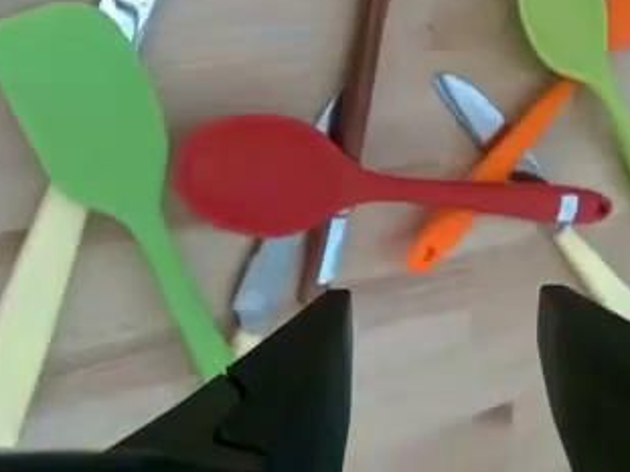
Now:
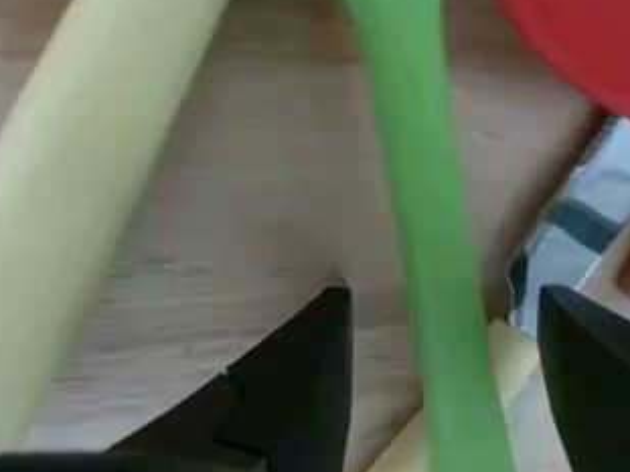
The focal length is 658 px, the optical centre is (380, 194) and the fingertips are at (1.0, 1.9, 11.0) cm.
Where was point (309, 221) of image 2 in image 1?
[130, 305]
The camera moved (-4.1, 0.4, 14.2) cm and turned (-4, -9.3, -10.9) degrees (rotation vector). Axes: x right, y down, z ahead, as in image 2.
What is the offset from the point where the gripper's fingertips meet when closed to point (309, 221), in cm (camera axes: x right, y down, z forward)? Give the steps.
Match in image 1: (130, 305)
Lens distortion: small
With the camera's turn undone = (130, 305) rotated by (4, 9.3, 10.9) degrees = (236, 218)
Disparity in x = 236 - 309 = -73 px
Pixels from centre = 236 - 380 = -144 px
Depth = (focal length × move right - pixels from centre × move ahead) / disparity = (658 × (-4.1) - (-144) × 14.2) / (-73) = (-2697.8 - (-2044.8)) / (-73) = -653 / (-73) = 8.9 cm
Right of the camera = (x - centre x) × depth / focal length = (309 - 380) × 8.9 / 658 = -1.0 cm
Down from the camera = (y - centre y) × depth / focal length = (221 - 194) × 8.9 / 658 = 0.4 cm
Offset = (right, down, depth) - fingertips = (-1.0, 0.4, 8.9) - (1.0, 1.9, 11.0) = (-2.0, -1.5, -2.1) cm
Between the fingers? no
